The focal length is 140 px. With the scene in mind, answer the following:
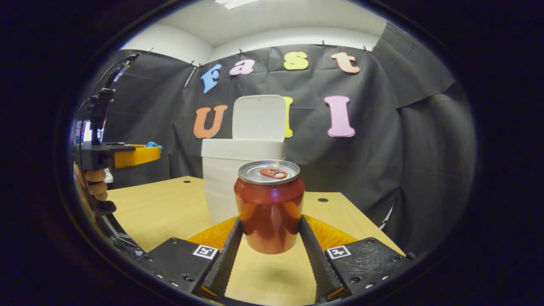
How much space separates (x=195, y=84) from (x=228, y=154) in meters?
1.304

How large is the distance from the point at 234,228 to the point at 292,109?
84.8 cm

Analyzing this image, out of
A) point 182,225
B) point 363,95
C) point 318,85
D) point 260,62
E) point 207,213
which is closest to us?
point 182,225

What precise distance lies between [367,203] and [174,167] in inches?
62.80

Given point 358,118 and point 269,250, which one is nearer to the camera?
point 269,250

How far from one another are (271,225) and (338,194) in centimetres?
76.0

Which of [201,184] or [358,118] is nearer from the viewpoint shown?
[358,118]

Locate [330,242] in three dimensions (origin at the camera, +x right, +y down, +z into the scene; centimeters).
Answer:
(4.2, 7.2, 7.5)

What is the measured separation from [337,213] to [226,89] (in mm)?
1212

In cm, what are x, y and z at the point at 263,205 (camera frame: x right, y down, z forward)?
(-0.7, 4.0, 9.3)

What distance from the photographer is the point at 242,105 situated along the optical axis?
46.0cm

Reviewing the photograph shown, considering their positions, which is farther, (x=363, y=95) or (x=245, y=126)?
(x=363, y=95)

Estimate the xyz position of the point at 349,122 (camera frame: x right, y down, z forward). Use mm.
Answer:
(457, -237, 696)

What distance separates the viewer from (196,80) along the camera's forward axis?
1.014 meters

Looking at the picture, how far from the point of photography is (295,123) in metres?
0.816

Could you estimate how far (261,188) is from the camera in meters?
0.095

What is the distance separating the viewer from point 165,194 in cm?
52.3

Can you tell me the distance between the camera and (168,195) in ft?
1.727

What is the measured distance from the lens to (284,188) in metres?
0.096

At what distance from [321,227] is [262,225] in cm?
5.4

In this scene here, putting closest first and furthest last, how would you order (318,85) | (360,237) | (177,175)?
1. (360,237)
2. (318,85)
3. (177,175)

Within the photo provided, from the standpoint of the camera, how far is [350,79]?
0.682 m

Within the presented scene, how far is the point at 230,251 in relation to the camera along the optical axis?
75mm
